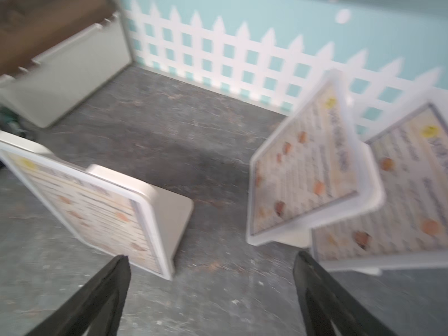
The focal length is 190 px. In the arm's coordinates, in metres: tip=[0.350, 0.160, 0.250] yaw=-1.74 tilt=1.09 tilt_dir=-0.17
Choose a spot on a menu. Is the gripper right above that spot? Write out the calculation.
Menu: pixel (428, 217)
Where the gripper would land: (208, 295)
Gap right in the picture ≈ 0.216 m
Gap up in the picture ≈ 0.054 m
Picture right, in the arm's axes = (cos(yaw), sin(yaw)) = (cos(-1.74), sin(-1.74)) = (-0.168, -0.986)
Picture up, in the arm's axes = (-sin(yaw), cos(yaw)) = (0.986, -0.168)
Move = gap right × picture right + gap up × picture up = 0.216 × (-0.168, -0.986) + 0.054 × (0.986, -0.168) = (0.017, -0.222) m
Goal = tip + move = (0.350, 0.160) + (0.017, -0.222) = (0.367, -0.062) m
Length of the move = √(0.017² + (-0.222)²) = 0.223 m
Lined up (within 0.02 m)? 0.223 ≥ 0.02, so no
